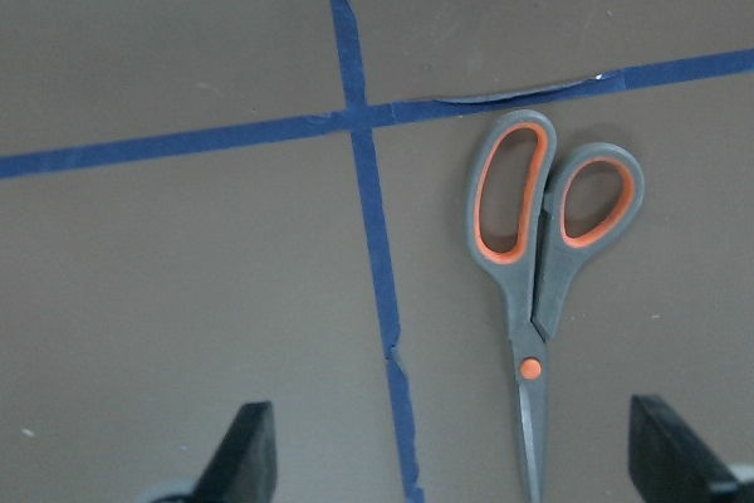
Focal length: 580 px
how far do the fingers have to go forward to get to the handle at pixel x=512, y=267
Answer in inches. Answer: About 4.4 inches along the axis.
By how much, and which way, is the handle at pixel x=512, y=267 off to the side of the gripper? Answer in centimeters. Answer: About 3.7 centimeters to the right.
